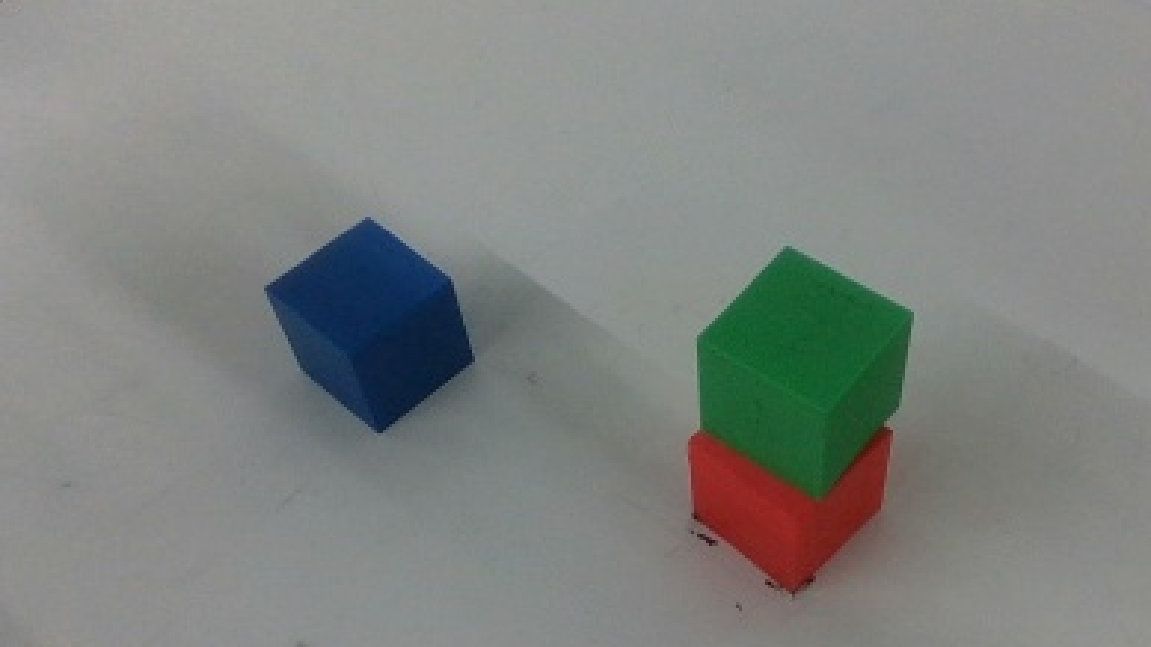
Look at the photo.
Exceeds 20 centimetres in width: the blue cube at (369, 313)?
no
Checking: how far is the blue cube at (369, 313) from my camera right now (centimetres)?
Looks like 50.0 centimetres.
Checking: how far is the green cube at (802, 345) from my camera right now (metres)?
I'd estimate 0.408 metres.
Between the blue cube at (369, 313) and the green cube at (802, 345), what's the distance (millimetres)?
They're about 180 millimetres apart.
